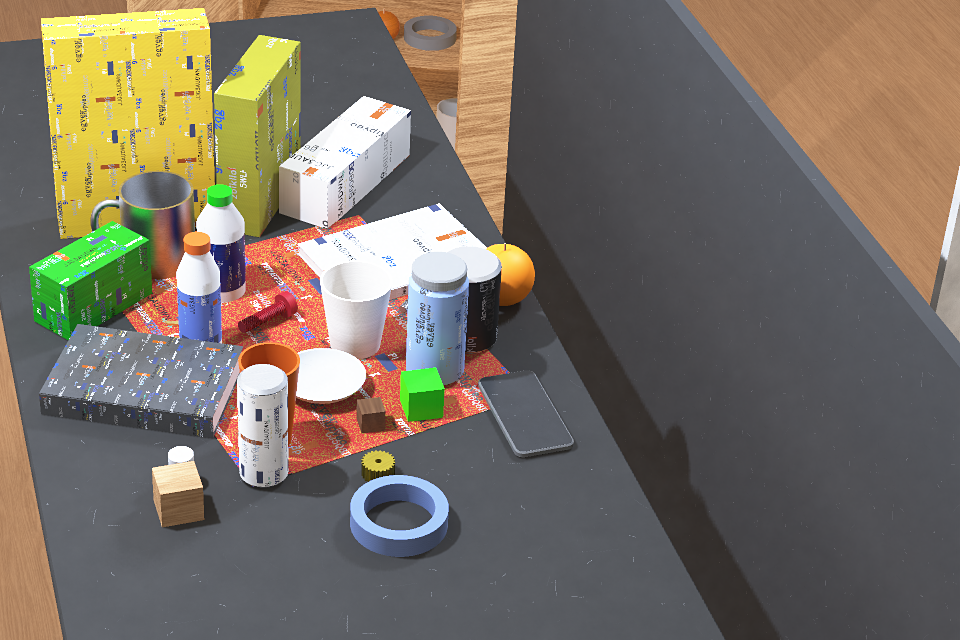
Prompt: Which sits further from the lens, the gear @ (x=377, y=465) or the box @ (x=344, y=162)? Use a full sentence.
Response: Of the box @ (x=344, y=162) and the gear @ (x=377, y=465), the one sitting further away is the box.

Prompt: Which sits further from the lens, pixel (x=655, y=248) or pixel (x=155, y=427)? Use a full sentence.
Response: Of pixel (x=155, y=427) and pixel (x=655, y=248), the one sitting further away is pixel (x=655, y=248).

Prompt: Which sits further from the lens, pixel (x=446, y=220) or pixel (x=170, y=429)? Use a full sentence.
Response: Of pixel (x=170, y=429) and pixel (x=446, y=220), the one sitting further away is pixel (x=446, y=220).

